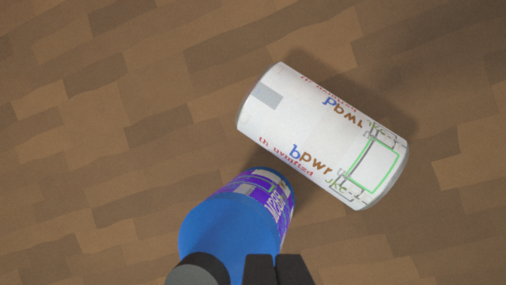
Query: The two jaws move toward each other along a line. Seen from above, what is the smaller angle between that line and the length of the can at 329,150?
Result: Around 32 deg
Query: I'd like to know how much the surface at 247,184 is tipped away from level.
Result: Around 90 deg
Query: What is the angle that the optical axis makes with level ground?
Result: Around 75 deg
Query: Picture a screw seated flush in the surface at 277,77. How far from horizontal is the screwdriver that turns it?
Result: Around 51 deg
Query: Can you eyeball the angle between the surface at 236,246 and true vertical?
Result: Around 32 deg
